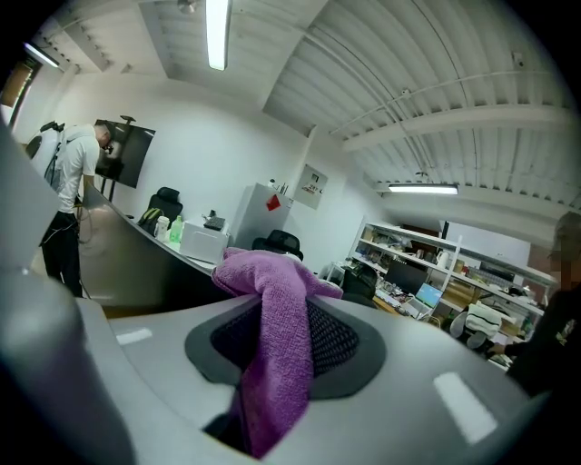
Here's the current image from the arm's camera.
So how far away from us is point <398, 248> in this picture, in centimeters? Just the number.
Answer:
216.6
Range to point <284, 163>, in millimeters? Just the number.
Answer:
1954
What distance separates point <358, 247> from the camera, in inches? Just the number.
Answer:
114.1
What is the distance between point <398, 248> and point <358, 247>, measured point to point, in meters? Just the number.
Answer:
0.889
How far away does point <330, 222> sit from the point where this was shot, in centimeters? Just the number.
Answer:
228.4
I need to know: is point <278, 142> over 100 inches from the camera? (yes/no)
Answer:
No
